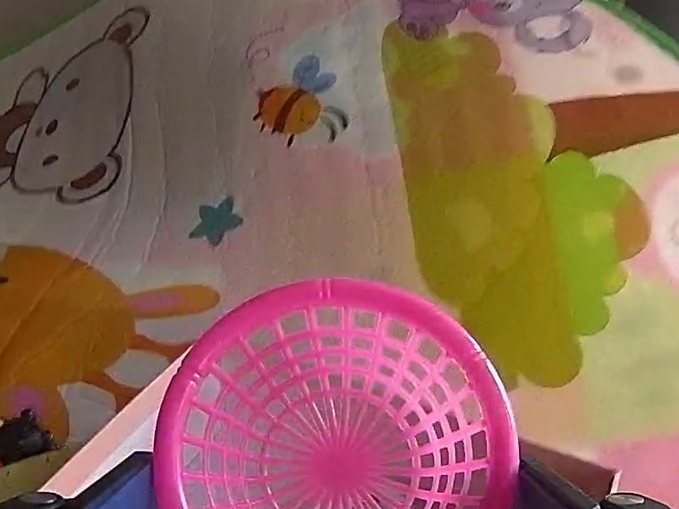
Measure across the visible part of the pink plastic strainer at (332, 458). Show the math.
Real span ~ 6.9 cm
Opposite edges: (153, 472), (517, 444)
Apparent span = sqrt((517 - 153)**2 + (472 - 444)**2) = 365 px
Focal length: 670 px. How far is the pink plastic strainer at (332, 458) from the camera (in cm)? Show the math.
Depth = focal length * real span / apparent span = 670 * 6.9 / 365 = 12.7 cm
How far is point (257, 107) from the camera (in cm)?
50.2
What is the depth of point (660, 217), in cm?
36.6
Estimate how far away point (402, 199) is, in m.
0.439
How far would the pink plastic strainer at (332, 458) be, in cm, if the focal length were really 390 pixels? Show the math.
Depth = focal length * real span / apparent span = 390 * 6.9 / 365 = 7.4 cm
